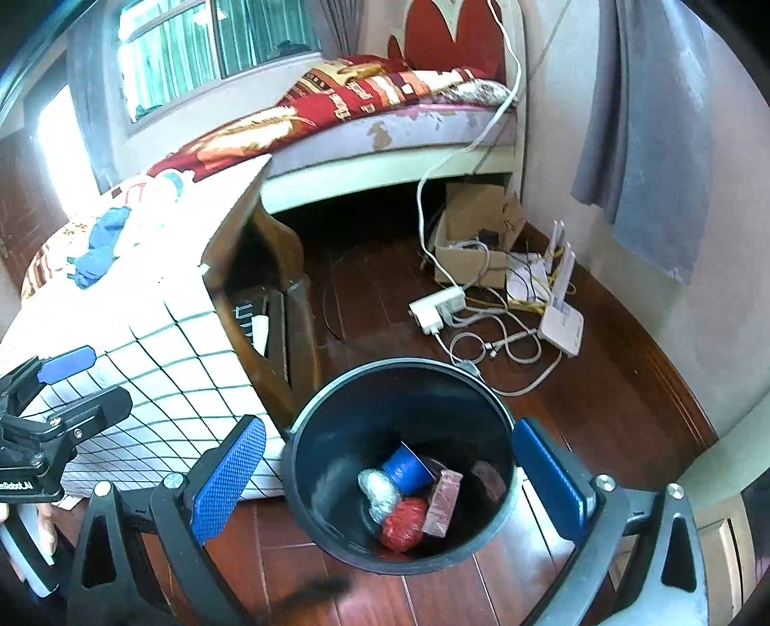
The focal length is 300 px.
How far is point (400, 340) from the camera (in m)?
0.695
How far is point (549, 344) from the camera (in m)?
0.623
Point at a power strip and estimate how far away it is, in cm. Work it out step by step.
Location: (438, 306)
Opposite edges: (433, 293), (447, 325)
Apparent size = sqrt((447 - 433)^2 + (325 - 293)^2) = 35 px
Real size: about 8.1 cm
Distance = focal length * real size / apparent size = 300 * 8.1 / 35 = 69.4 cm
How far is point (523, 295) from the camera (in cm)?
70.4
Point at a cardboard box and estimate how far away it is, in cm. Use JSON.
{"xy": [474, 231], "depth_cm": 89.6}
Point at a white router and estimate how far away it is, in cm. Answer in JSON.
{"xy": [561, 323], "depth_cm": 61.3}
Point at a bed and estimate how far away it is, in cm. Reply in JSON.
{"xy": [385, 116], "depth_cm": 58.9}
